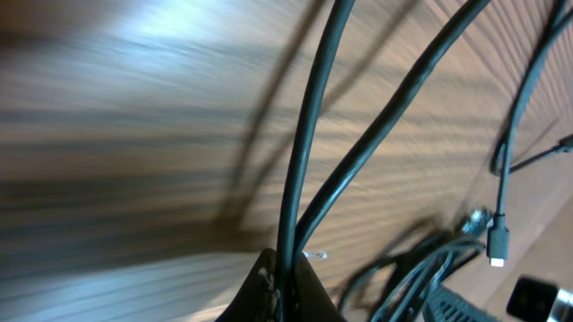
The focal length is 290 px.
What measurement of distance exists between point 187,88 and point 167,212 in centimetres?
3.2

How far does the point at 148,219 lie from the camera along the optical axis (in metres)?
0.071

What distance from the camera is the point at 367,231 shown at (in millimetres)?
142

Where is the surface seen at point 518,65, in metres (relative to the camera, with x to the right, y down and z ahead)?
(0.121, -0.050, 0.151)

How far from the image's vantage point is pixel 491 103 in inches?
6.08

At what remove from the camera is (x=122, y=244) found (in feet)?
0.229

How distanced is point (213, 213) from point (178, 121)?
0.030 m

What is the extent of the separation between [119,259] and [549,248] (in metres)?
1.010

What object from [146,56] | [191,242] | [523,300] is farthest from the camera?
[523,300]

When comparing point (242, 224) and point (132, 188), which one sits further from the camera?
point (242, 224)

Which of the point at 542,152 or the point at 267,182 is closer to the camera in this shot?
the point at 267,182

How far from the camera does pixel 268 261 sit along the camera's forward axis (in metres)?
0.082

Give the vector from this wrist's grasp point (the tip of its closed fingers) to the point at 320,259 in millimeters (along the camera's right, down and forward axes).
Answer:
(16, 10, 33)

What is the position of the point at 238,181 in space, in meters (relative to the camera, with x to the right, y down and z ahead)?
(-0.014, 0.005, 0.082)

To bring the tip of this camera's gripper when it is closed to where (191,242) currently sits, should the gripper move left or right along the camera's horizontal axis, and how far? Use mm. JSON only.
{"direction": "left", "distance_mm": 26}

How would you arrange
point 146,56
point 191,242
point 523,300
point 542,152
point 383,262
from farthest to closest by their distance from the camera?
point 542,152 > point 523,300 > point 383,262 > point 191,242 > point 146,56

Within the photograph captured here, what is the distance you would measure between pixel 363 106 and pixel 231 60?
5.0 centimetres

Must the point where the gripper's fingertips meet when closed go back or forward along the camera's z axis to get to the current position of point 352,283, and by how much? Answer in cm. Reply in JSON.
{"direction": "forward", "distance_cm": 6.9}

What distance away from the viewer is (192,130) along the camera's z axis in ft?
0.220

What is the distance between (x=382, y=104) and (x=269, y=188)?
0.050 m

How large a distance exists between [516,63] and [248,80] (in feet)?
0.499

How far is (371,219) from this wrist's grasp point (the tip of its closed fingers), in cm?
5.9

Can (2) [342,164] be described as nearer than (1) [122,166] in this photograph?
No

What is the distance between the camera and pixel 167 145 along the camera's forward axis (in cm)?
6.5

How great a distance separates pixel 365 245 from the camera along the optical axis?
14.9cm

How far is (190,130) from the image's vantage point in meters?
0.066

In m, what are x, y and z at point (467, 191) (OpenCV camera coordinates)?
(0.129, 0.022, 0.206)
